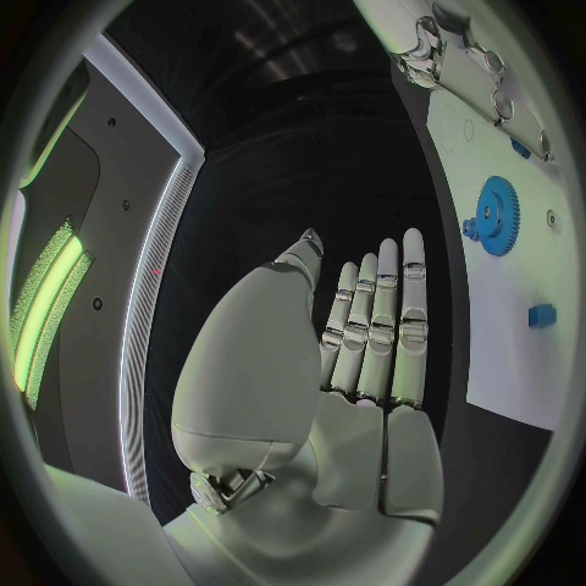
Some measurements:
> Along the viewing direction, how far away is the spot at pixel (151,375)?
about 840 mm
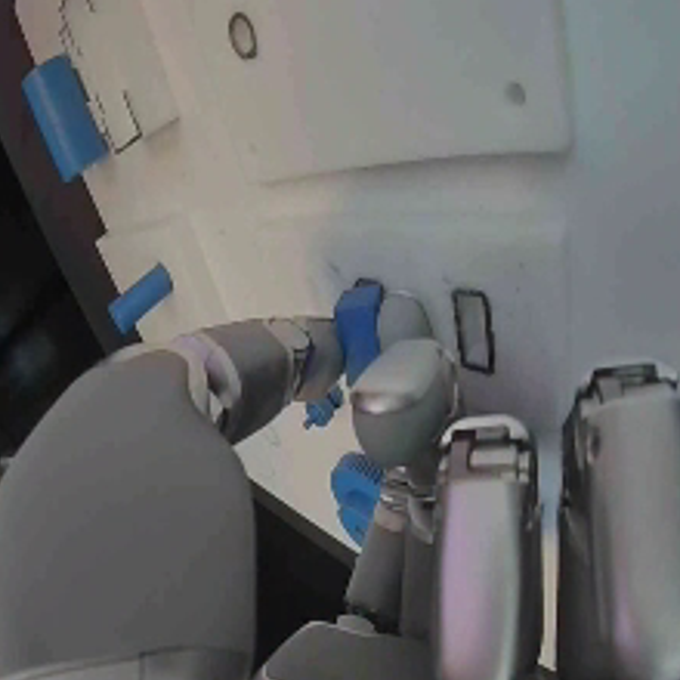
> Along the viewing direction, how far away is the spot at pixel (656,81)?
about 65 mm
